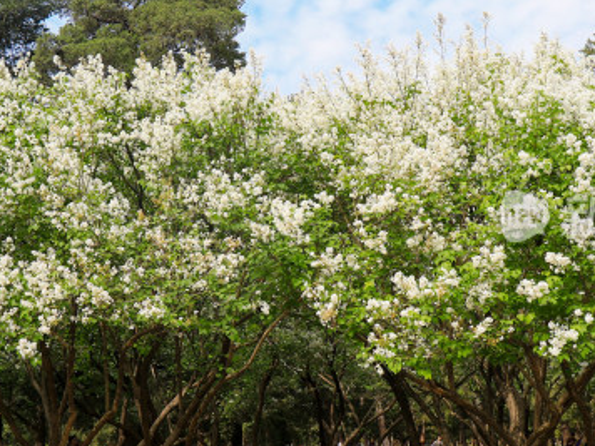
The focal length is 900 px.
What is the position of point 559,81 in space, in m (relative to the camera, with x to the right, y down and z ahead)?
(4.07, -2.23, 14.63)

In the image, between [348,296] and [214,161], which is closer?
[348,296]

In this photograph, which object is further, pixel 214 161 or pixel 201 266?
pixel 214 161

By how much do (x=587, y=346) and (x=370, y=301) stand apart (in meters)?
2.27

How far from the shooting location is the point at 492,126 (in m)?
13.3

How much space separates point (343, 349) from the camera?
21602 mm

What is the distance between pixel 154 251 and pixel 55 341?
2.74m

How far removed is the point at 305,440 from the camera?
152 feet

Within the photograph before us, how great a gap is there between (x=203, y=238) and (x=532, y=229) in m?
4.48

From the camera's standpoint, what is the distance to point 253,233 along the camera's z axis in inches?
454

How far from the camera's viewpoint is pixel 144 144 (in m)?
13.9

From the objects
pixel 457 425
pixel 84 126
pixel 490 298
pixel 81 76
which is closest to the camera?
pixel 490 298

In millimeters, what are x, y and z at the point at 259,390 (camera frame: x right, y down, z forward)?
(-846, 3663, 19785)

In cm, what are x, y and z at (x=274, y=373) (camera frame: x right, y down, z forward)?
(-61, 389, 2338)

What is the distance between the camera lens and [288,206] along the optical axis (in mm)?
11095

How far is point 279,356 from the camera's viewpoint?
65.0 ft

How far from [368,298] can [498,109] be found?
386 centimetres

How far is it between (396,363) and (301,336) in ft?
31.2

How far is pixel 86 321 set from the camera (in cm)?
1097

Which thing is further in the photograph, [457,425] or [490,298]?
[457,425]

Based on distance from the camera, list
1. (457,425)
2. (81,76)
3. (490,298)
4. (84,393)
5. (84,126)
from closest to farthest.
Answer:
1. (490,298)
2. (84,126)
3. (81,76)
4. (84,393)
5. (457,425)

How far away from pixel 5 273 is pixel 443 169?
5.52 meters

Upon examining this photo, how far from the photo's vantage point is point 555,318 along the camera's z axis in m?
10.5
